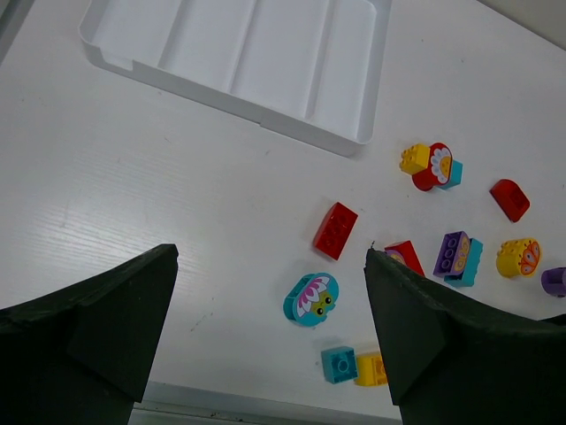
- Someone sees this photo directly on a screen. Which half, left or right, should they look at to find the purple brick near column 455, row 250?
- right
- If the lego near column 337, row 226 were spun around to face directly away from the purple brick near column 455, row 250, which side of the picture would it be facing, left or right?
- left
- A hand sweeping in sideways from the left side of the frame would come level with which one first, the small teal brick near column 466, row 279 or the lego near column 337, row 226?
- the lego
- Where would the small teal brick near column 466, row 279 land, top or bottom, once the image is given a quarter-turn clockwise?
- bottom
